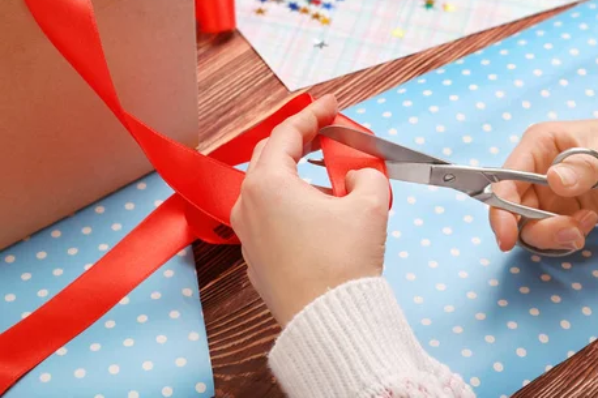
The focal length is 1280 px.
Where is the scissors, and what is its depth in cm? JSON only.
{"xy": [460, 175], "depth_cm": 68.8}
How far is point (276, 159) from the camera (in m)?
0.63
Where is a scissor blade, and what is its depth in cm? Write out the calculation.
Location: (377, 146)
Edge pixels: (321, 129), (448, 163)
Apparent size = √((448 − 321)² + (163 − 129)²) = 131 px
Real size ≈ 6.9 cm
Depth = focal length × real size / apparent size = 1280 × 6.9 / 131 = 67.4 cm
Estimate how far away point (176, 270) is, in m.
0.72
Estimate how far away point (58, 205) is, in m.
0.74
